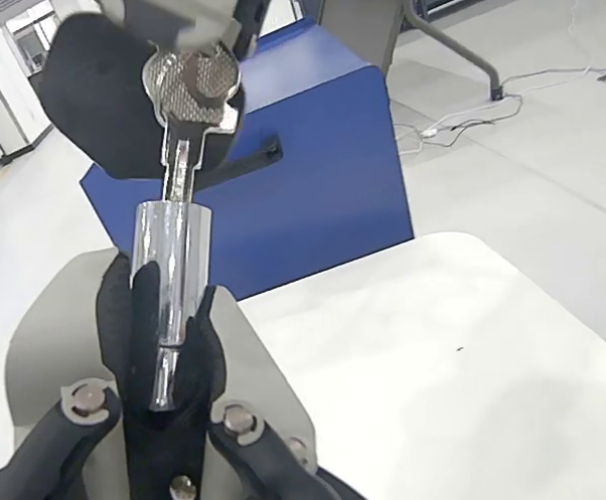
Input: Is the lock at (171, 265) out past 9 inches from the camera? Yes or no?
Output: No
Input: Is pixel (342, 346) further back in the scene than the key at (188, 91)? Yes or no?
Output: Yes
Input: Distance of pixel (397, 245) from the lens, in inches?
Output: 26.9 inches
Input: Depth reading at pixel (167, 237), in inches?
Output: 4.4 inches
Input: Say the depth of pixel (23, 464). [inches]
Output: 2.5 inches
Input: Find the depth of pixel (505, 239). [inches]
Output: 66.6 inches
